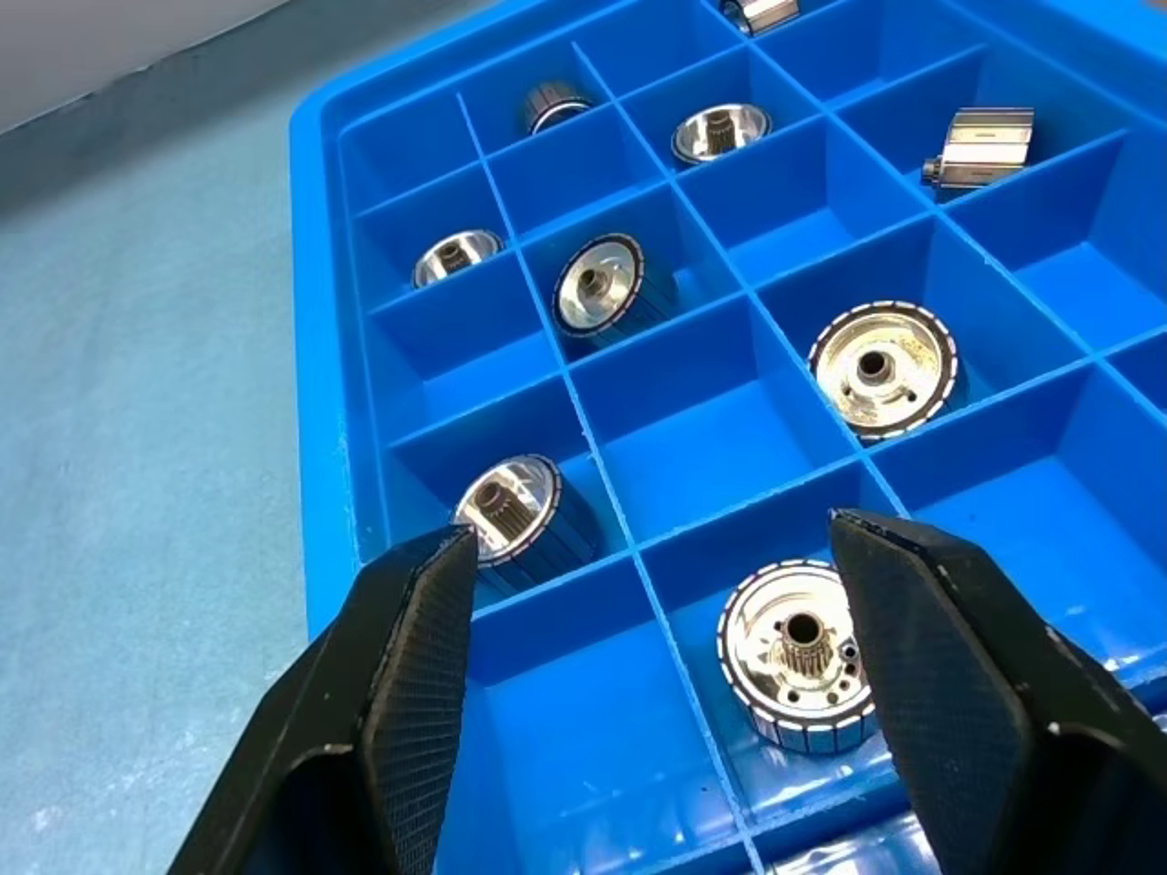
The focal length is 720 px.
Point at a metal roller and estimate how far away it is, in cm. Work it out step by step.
Position in the image: (788, 651)
Edge pixels: (767, 568), (814, 753)
Span in the image = √((814 - 767)² + (753 - 568)²) = 191 px
Real span ≈ 3.8 cm
Distance = focal length × real span / span in the image = 720 × 3.8 / 191 = 14.3 cm
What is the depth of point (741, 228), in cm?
23.9
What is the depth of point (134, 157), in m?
0.476
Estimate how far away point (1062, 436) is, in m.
0.166
